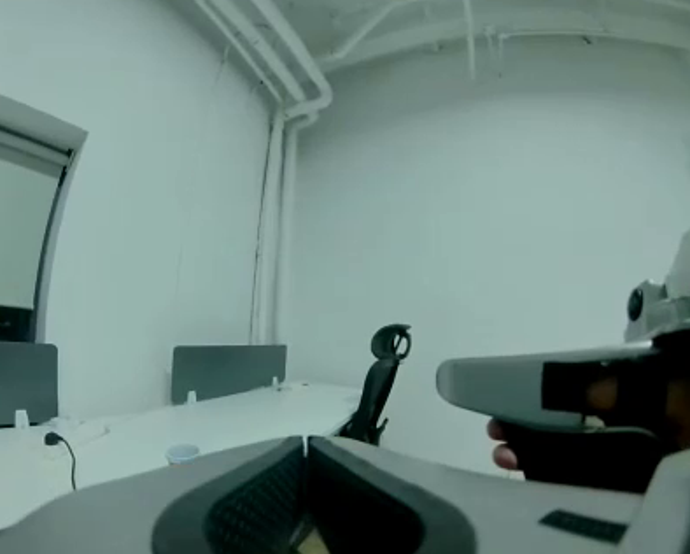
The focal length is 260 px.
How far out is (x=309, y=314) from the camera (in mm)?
1789

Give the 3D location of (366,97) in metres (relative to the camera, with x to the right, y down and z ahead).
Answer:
(0.216, -1.511, 2.063)

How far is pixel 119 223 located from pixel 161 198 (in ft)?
0.778

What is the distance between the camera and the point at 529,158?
1.563 m

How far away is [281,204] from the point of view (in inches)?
73.57

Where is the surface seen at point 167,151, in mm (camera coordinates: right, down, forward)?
(-784, -600, 1004)

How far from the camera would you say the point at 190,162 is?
1.132 m

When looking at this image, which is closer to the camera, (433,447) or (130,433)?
(130,433)

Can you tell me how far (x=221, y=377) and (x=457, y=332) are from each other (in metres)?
1.321

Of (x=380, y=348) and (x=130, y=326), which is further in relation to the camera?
(x=380, y=348)

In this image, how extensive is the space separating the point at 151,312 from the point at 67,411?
49.3cm

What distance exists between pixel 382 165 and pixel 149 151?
4.824 feet

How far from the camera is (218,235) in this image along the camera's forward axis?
1.294 metres

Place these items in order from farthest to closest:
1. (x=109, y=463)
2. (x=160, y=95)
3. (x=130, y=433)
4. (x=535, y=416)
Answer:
(x=160, y=95) → (x=130, y=433) → (x=109, y=463) → (x=535, y=416)

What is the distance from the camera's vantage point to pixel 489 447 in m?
1.295

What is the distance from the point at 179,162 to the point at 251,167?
0.565 metres

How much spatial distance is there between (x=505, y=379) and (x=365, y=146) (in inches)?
83.42

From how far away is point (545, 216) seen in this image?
1471 millimetres

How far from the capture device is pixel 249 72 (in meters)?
1.588

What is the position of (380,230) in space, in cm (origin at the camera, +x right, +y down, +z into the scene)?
(24.0, -31.0, 177.7)

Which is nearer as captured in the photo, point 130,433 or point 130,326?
point 130,433

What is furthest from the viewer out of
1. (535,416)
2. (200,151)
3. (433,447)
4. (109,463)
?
(433,447)

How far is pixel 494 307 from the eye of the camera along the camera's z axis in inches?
57.96
